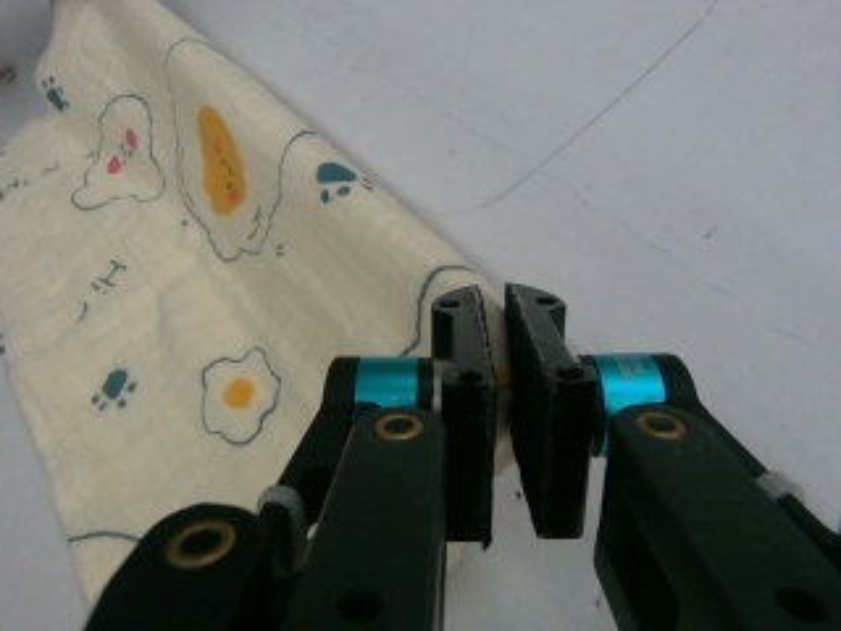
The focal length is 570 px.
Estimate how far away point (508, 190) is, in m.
0.183
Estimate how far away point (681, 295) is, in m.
0.151
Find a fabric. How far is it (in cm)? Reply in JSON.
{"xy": [195, 256], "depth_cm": 21.5}
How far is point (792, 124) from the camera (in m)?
0.166
